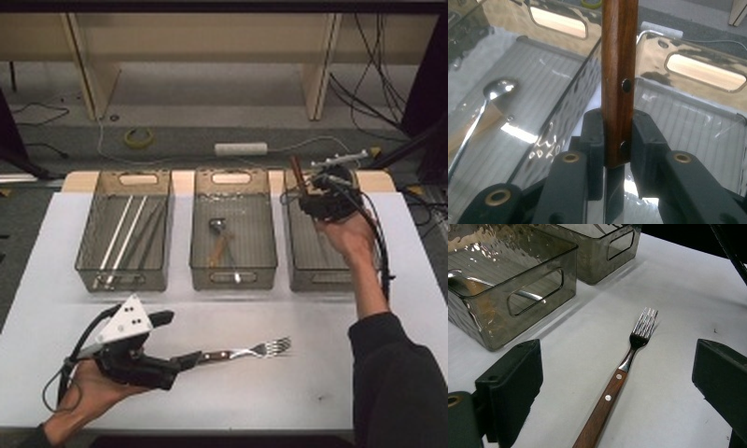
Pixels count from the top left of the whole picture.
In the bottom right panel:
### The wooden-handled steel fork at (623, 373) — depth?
0.212 meters

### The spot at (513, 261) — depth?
0.363 meters

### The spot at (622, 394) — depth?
0.206 meters

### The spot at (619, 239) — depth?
0.329 meters

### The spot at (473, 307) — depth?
0.184 meters

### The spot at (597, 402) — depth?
0.198 meters

